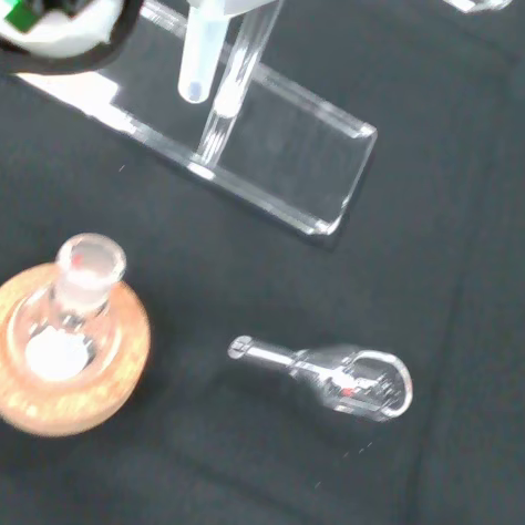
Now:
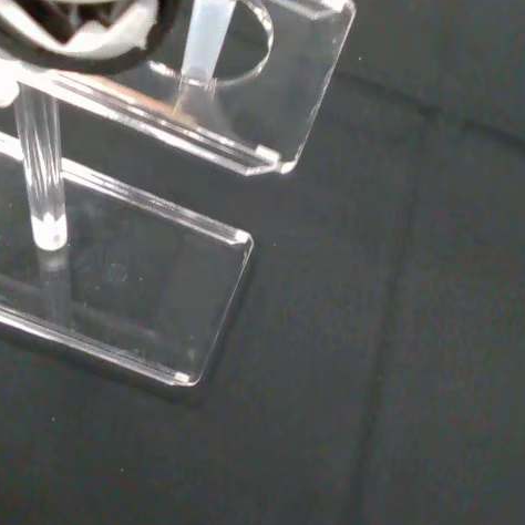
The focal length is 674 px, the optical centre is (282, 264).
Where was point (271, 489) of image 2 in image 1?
[386, 318]
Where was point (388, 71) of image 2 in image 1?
[479, 22]
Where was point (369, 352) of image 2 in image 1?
[460, 234]
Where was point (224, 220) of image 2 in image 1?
[354, 114]
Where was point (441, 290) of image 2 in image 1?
[517, 197]
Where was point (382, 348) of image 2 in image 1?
[471, 232]
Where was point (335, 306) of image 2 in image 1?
[435, 195]
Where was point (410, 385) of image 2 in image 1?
[491, 263]
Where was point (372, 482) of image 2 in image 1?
[461, 326]
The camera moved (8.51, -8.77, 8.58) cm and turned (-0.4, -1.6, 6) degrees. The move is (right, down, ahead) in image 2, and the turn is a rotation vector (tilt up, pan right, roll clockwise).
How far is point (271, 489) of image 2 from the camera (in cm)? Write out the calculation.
Same point in image 1: (386, 318)
Lens distortion: small
Corrected for the turn = (386, 318) rotated by (0.4, 1.6, -6) degrees = (410, 301)
Shift in y = 301 - 489 = -188 px
Pixels from centre = 301 - 264 = 37 px
Depth = (focal length · move down - pixels from centre · move ahead) / shift = (674 · (-8.77) - 37 · 8.58) / (-188) = (-5910.98 - 317.46) / (-188) = -6228.44 / (-188) = 33.1 cm
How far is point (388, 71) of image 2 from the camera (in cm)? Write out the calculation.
Same point in image 1: (479, 22)
Lens distortion: small
Corrected for the turn = (479, 22) rotated by (0.4, 1.6, -6) degrees = (473, -6)
Shift in x = 473 - 388 = 85 px
Pixels from centre = 473 - 282 = 191 px
Depth = (focal length · move right - pixels from centre · move ahead) / shift = (674 · 8.51 - 191 · 8.58) / 85 = (5735.74 - 1638.78) / 85 = 4096.96 / 85 = 48.2 cm
